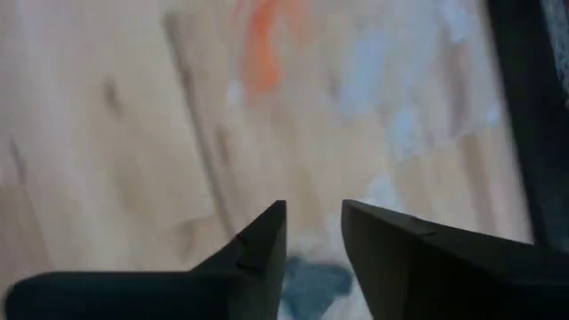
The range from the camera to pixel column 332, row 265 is 0.272 m.
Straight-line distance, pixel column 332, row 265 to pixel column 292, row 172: 0.096 m.
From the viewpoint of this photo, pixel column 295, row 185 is 0.264 m away.
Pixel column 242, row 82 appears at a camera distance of 0.251 m.
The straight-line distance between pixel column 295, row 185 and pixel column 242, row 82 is 0.103 m.
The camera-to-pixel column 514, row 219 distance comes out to 0.353 m.
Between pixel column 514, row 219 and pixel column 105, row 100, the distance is 0.457 m.
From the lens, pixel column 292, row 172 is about 0.263 m away.
